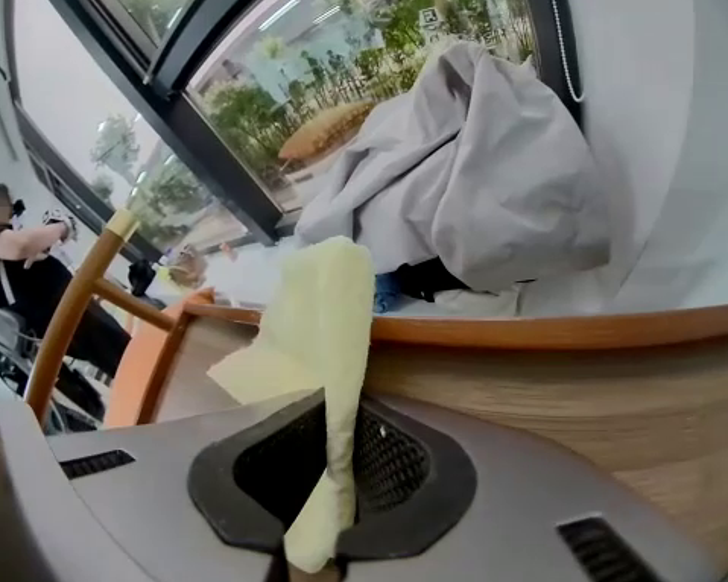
1. Tell me how far into the scene pixel <421, 321> sits, measured from the camera. Use cm.
10.0 cm
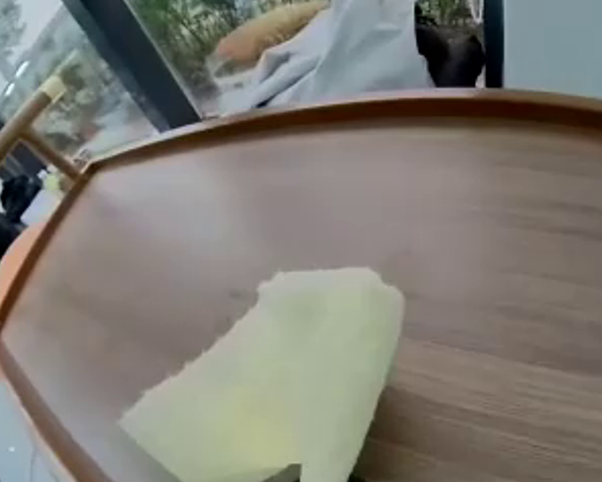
2. Tell me how far into the scene pixel <345, 176> sits, measured from the camera. Use cm.
18.6 cm
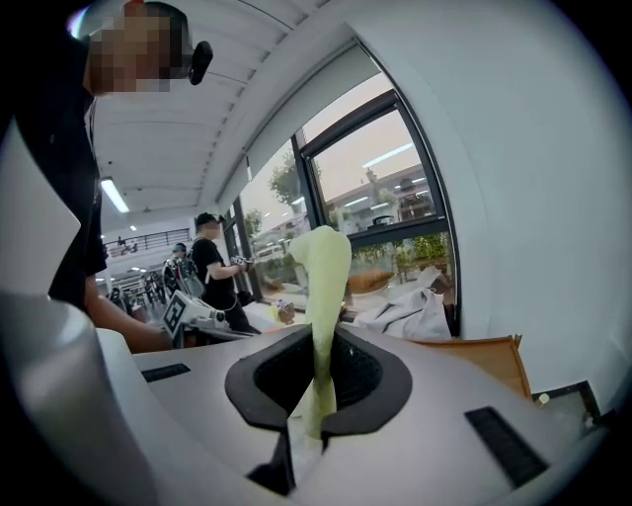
3. Tell me how far into the scene pixel <213, 254> sits, measured from the camera. Use cm.
103.9 cm
